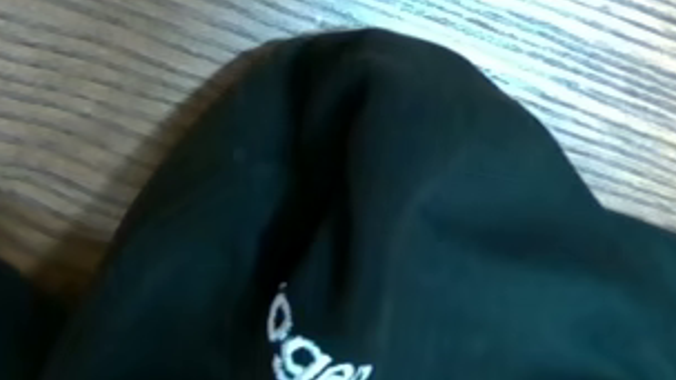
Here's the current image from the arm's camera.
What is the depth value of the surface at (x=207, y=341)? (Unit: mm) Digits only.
161
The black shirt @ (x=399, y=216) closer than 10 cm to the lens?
no
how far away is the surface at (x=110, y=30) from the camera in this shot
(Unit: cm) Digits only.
16.4
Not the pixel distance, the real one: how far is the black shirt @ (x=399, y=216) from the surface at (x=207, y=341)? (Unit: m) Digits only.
0.051
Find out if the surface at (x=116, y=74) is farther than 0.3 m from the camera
no
